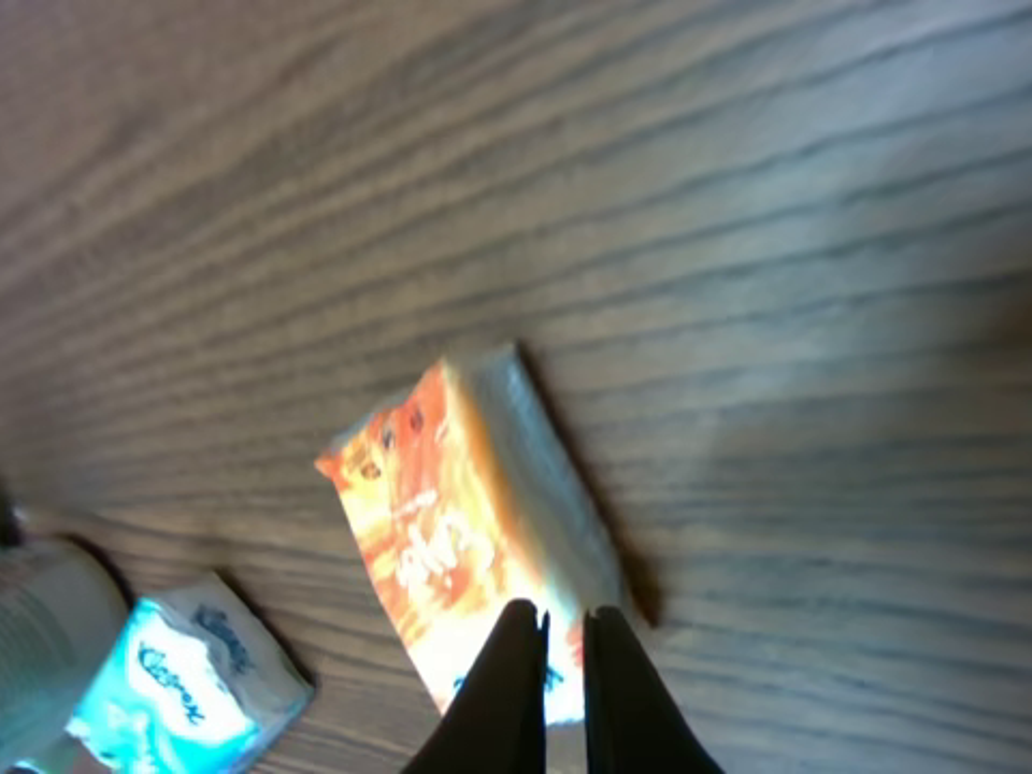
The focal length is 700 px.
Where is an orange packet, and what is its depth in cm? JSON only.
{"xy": [465, 527], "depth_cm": 13.6}
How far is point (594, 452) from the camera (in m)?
0.154
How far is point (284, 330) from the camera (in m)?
0.187
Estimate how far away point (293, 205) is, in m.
0.177
